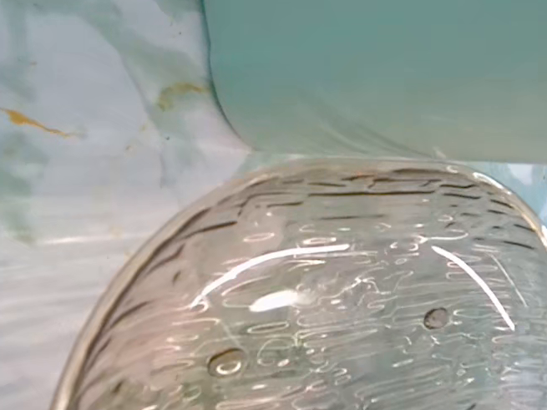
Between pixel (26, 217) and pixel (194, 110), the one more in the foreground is pixel (26, 217).
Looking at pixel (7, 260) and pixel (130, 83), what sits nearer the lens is pixel (7, 260).
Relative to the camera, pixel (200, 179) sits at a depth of 15.5 centimeters.
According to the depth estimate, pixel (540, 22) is 9.3 centimeters from the camera.
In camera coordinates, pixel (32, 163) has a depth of 12.2 centimeters.
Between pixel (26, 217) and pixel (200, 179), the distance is 4.7 centimeters.
